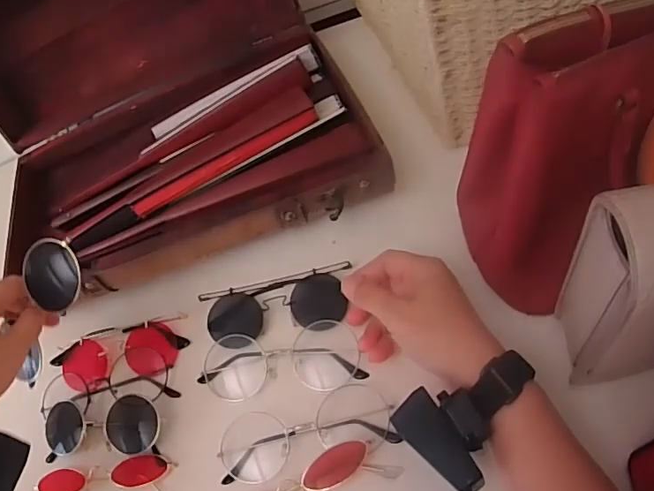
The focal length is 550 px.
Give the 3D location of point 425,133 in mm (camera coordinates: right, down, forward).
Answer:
(100, -105, 518)

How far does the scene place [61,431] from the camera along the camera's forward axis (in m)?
0.405

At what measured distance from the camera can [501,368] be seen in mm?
308

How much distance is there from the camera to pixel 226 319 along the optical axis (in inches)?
16.82

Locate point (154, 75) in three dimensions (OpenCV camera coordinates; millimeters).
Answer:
(-188, -200, 588)

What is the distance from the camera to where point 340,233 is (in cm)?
46.5

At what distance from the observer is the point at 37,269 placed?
34.4cm

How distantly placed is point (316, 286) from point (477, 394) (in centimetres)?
17.2

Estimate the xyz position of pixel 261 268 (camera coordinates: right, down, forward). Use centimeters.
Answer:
(-5.4, 1.9, 45.0)

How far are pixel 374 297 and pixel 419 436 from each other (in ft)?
0.327

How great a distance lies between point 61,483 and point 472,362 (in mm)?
324

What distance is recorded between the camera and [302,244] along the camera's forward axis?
1.512ft

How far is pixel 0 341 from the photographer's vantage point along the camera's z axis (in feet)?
0.950

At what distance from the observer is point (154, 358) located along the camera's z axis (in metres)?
0.427

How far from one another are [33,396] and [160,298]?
0.144 metres

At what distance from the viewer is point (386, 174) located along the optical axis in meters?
0.431
